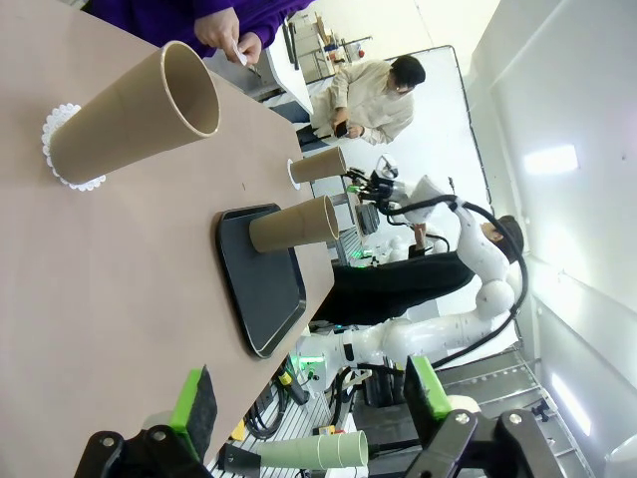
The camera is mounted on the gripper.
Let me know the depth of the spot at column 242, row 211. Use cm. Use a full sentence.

The spot at column 242, row 211 appears at a camera distance of 63.9 centimeters.

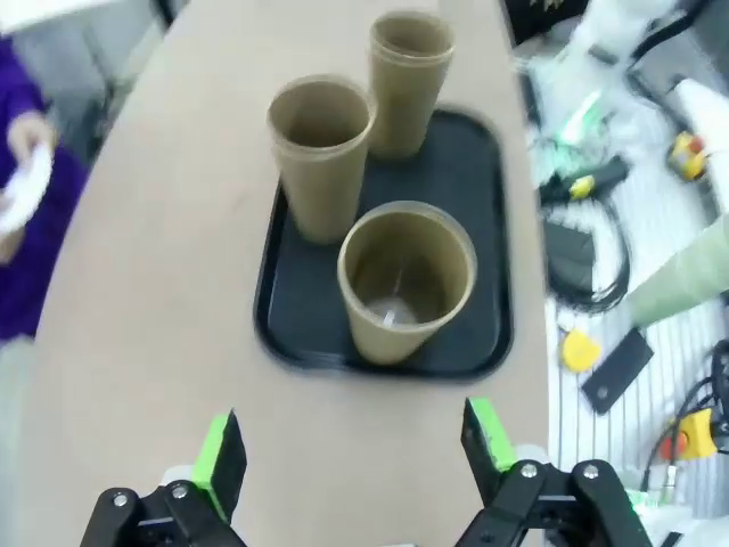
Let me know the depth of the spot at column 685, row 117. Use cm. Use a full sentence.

The spot at column 685, row 117 appears at a camera distance of 67.4 centimeters.

